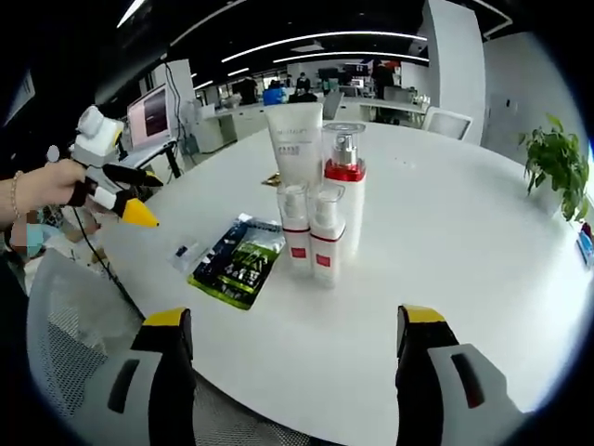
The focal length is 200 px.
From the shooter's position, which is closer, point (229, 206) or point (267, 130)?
point (229, 206)

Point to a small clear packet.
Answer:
[184,254]

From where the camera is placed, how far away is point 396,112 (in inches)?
95.59

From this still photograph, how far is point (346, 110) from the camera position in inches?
76.68

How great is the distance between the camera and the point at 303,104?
16.1 centimetres

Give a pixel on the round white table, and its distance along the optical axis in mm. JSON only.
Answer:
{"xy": [445, 251], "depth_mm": 228}

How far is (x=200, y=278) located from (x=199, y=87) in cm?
601.4

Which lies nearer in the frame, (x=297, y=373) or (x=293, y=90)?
(x=297, y=373)

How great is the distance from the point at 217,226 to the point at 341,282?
0.24 metres

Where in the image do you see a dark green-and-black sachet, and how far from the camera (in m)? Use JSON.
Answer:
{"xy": [237, 262], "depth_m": 0.267}

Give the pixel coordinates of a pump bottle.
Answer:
[344,200]

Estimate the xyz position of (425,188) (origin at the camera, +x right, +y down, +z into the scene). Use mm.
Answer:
(294, -80, 364)

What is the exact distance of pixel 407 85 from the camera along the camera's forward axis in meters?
3.55

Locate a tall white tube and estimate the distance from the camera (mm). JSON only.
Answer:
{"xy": [295, 147], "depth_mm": 186}

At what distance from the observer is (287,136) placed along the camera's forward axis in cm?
18.2

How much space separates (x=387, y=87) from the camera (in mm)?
2536

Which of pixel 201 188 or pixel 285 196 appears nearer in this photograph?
pixel 285 196

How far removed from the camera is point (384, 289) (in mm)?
207

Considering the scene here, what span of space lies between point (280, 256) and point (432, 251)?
8.86 inches

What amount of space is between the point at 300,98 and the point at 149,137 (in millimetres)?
2243

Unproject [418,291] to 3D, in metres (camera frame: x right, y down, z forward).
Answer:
(0.150, 0.082, 0.194)

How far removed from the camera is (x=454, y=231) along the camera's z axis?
0.25 meters
